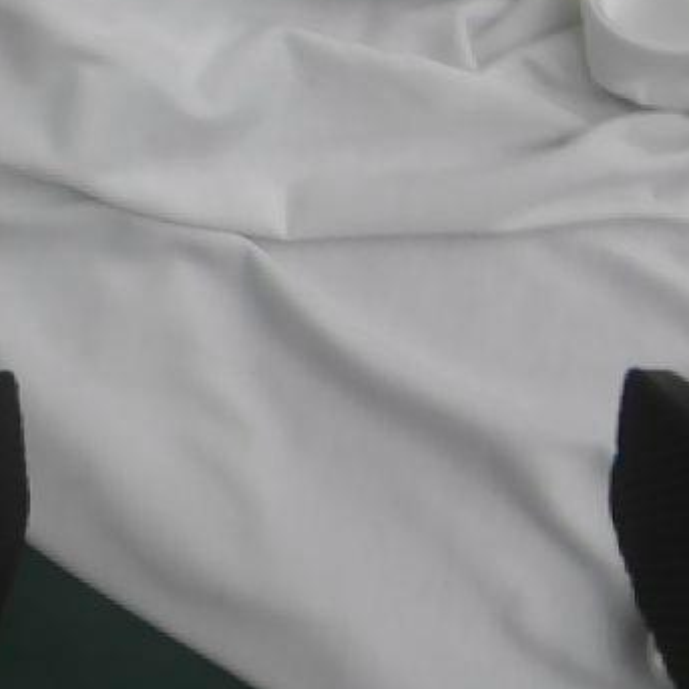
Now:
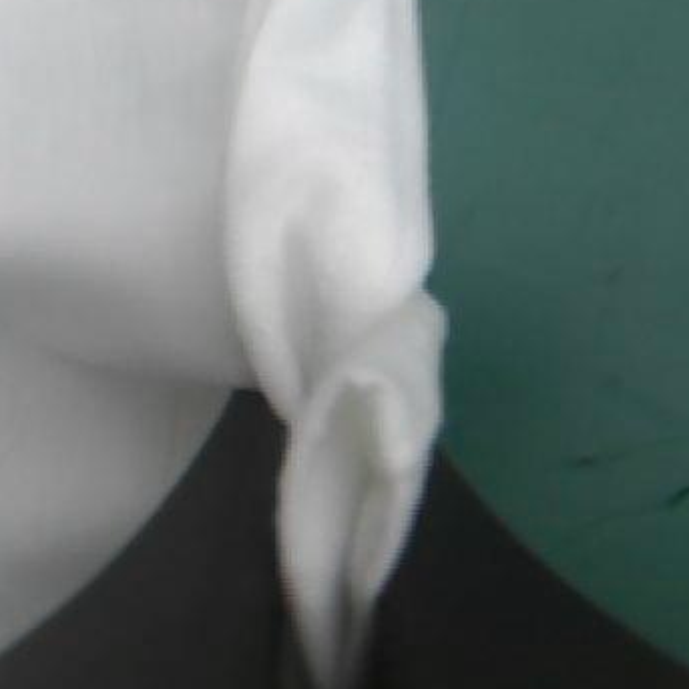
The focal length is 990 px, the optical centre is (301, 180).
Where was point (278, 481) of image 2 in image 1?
on the gripper
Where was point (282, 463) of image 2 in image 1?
on the gripper
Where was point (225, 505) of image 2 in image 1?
on the gripper
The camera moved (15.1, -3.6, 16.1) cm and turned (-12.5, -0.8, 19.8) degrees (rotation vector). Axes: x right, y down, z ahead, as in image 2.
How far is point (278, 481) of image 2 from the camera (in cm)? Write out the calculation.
In image 1: it moves with the camera, so can't triangulate
Depth by eye ~ 9.2 cm
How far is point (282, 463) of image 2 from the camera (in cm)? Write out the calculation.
In image 1: it moves with the camera, so can't triangulate
Depth by eye ~ 9.6 cm
